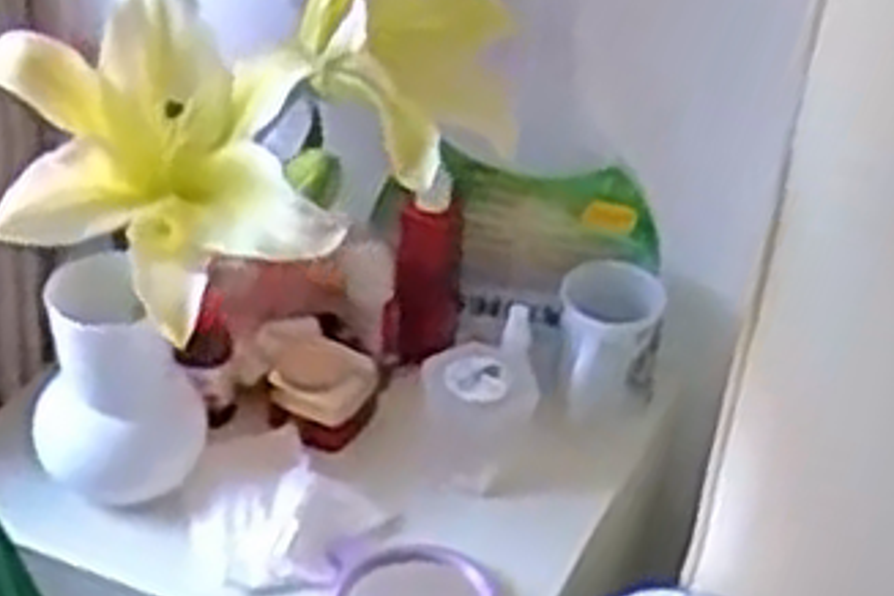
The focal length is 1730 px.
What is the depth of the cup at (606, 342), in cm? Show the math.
Endpoints: (609, 259), (615, 421)
Actual size ≈ 12.2 cm
Size in pixels = √((615 − 609)² + (421 − 259)²) = 162 px
Depth = focal length × actual size ÷ size in pixels = 1730 × 12.2 ÷ 162 = 130.3 cm
